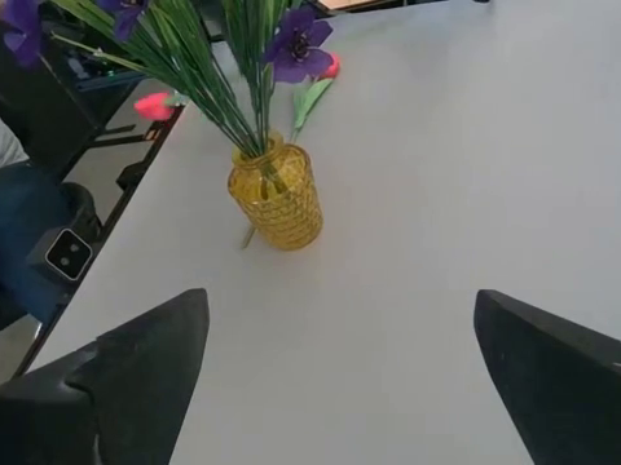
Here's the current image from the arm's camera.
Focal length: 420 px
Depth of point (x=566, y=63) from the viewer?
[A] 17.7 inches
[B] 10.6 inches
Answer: A
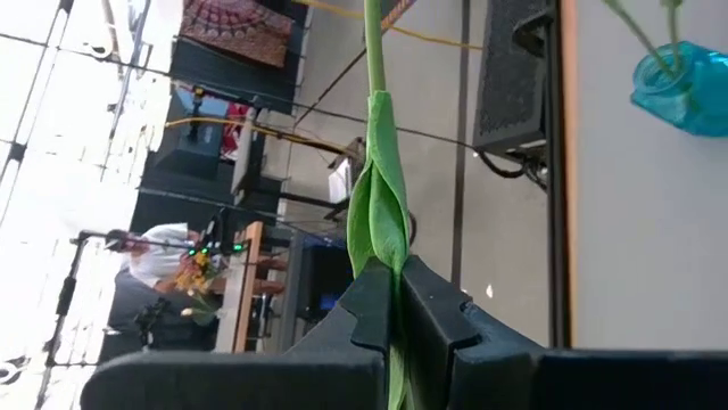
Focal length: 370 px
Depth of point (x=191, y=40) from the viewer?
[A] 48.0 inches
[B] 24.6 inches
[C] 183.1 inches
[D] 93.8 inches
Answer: C
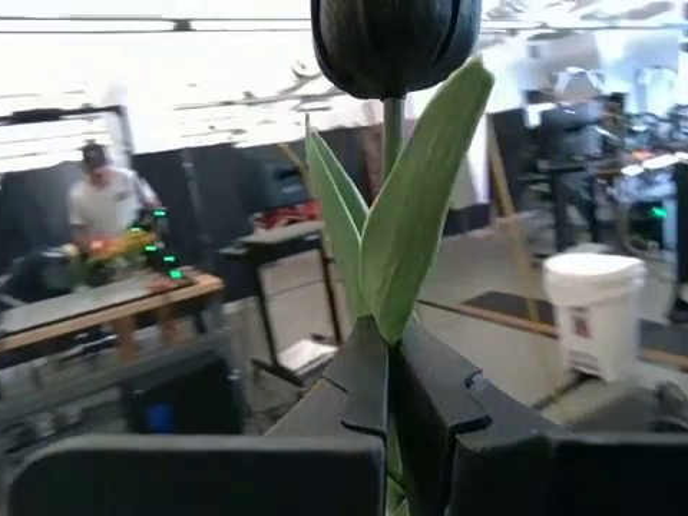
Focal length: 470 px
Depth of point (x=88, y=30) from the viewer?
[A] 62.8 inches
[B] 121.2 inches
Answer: B
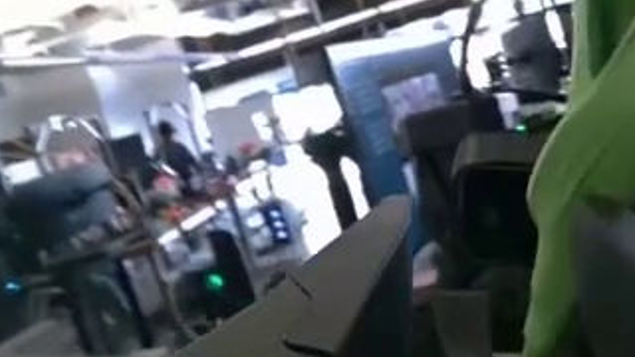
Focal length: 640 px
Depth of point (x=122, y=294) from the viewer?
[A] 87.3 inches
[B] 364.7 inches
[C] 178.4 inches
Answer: C
